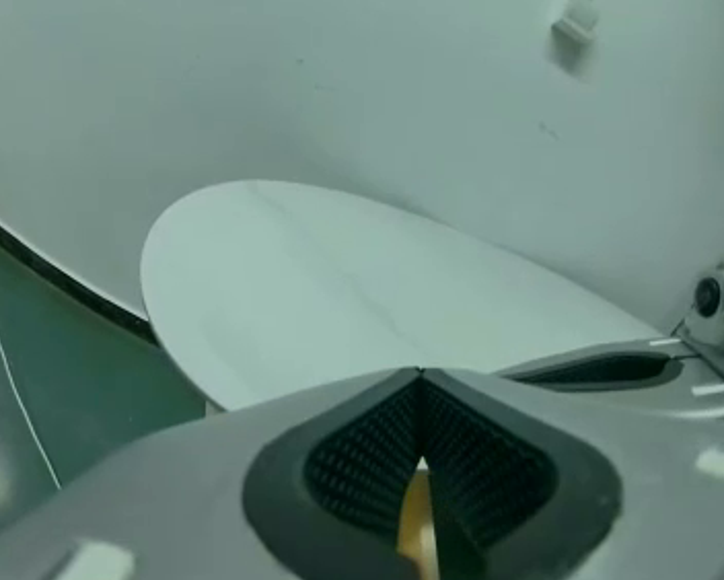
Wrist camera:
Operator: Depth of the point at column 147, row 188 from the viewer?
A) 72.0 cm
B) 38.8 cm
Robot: A
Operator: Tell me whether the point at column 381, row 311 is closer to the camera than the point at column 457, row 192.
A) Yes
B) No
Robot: A
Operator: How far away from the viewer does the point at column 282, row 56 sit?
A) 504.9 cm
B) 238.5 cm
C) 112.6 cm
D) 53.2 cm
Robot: D
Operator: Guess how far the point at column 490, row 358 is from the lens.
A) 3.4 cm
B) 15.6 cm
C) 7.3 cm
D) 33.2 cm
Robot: D
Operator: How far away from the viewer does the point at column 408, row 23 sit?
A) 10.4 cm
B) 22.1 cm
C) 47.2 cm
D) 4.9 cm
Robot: C
